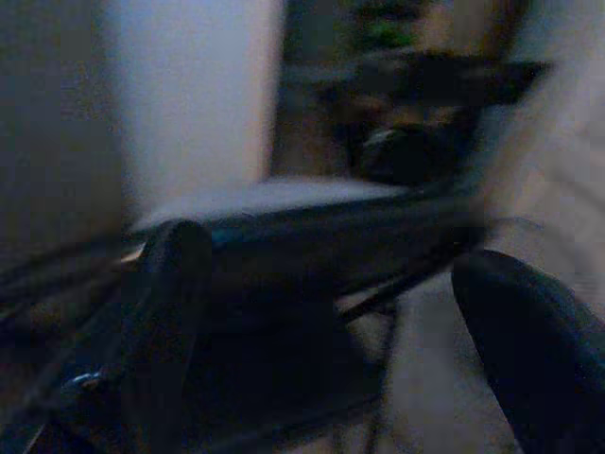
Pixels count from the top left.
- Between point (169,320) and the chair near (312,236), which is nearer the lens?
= point (169,320)
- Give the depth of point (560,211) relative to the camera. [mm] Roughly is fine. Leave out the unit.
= 869
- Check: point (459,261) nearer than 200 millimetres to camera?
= yes
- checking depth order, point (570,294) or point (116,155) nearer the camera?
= point (570,294)
